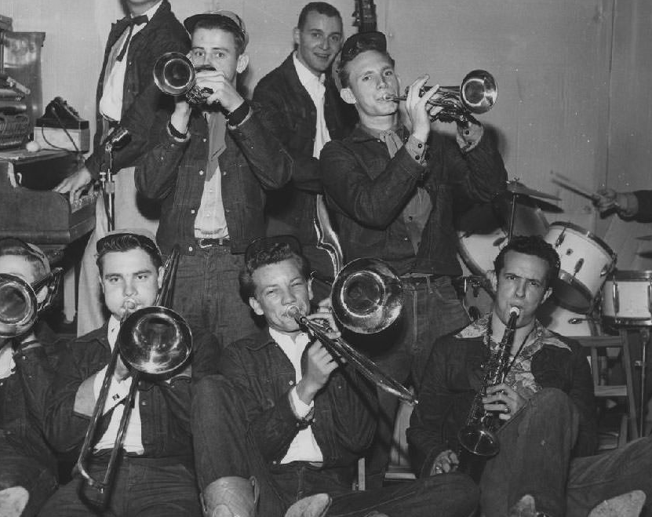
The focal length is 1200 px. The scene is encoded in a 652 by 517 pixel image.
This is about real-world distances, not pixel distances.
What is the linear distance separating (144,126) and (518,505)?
80.1 inches

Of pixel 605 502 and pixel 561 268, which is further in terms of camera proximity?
pixel 561 268

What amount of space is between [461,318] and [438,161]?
575 mm

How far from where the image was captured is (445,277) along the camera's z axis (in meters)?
4.22

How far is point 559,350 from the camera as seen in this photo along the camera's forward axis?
388 centimetres

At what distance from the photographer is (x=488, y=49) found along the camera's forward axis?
642 cm

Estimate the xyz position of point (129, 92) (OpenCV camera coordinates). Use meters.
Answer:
(-0.77, -0.65, 4.74)

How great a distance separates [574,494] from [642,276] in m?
2.27

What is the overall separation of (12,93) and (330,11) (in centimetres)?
141

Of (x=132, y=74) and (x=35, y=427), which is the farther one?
(x=132, y=74)

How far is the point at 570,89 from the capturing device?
257 inches

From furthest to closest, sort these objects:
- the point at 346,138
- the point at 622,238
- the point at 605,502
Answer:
1. the point at 622,238
2. the point at 346,138
3. the point at 605,502

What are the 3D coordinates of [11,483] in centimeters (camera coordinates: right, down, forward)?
(-90, 64, 346)

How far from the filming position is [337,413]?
3.52 meters

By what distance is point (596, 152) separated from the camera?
6.57 metres

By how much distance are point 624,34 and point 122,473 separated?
4239 millimetres

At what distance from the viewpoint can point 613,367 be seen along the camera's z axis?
6.28 metres

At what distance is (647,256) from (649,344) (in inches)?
29.7

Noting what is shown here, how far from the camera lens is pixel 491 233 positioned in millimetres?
5704

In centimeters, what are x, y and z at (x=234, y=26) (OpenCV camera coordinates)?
(-32, -81, 418)

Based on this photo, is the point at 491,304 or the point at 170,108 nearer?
the point at 170,108

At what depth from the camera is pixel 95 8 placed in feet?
20.0

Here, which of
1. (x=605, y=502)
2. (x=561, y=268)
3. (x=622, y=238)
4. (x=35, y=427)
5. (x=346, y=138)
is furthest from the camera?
(x=622, y=238)
